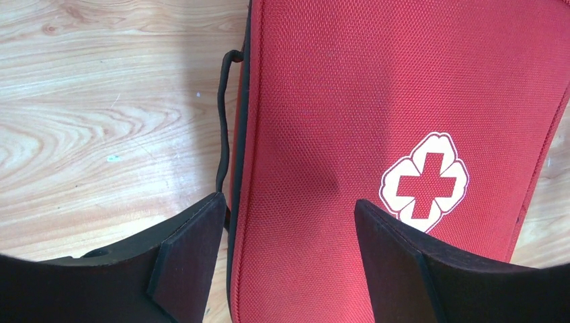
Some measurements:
Operator: Give the distance from the end effector fingertips to the cross. I need it in m.
Robot: The cross is 0.087 meters away.
